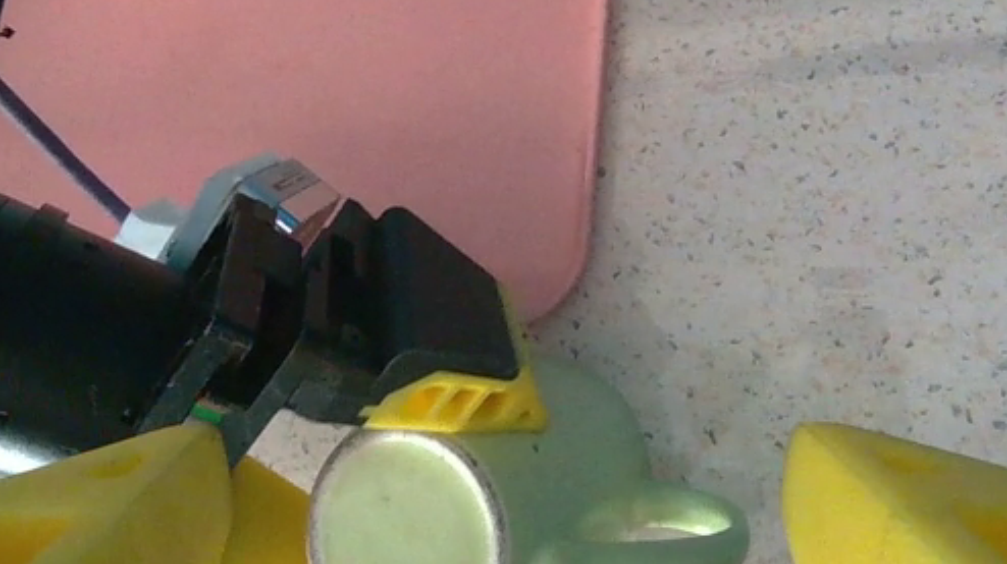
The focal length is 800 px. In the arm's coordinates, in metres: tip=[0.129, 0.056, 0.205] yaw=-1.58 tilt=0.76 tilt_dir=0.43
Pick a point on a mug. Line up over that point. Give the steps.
Mug: pixel (463, 538)
Going straight down, the gripper lands at: (721, 379)
Offset right in the picture ≈ -0.050 m
Offset up in the picture ≈ -0.033 m
Picture right, in the arm's axes = (cos(yaw), sin(yaw)) = (cos(-1.58), sin(-1.58)) = (-0.009, -1.000)
Picture up, in the arm's axes = (-sin(yaw), cos(yaw)) = (1.000, -0.009)
Move = offset right × picture right + offset up × picture up = -0.050 × (-0.009, -1.000) + (-0.033) × (1.000, -0.009) = (-0.033, 0.050) m
Goal = tip + move = (0.129, 0.056) + (-0.033, 0.050) = (0.096, 0.106) m
Length of the move = √((-0.033)² + 0.050²) = 0.060 m
Lined up to begin with (within 0.02 m)? 0.060 ≥ 0.02, so no
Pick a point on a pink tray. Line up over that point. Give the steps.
Pink tray: pixel (378, 13)
Going straight down, the gripper lands at: (721, 379)
Offset right in the picture ≈ -0.134 m
Offset up in the picture ≈ 0.154 m
Picture right, in the arm's axes = (cos(yaw), sin(yaw)) = (cos(-1.58), sin(-1.58)) = (-0.009, -1.000)
Picture up, in the arm's axes = (-sin(yaw), cos(yaw)) = (1.000, -0.009)
Move = offset right × picture right + offset up × picture up = -0.134 × (-0.009, -1.000) + 0.154 × (1.000, -0.009) = (0.155, 0.133) m
Goal = tip + move = (0.129, 0.056) + (0.155, 0.133) = (0.284, 0.189) m
Length of the move = √(0.155² + 0.133²) = 0.204 m
Lined up to begin with (within 0.02 m)? 0.204 ≥ 0.02, so no
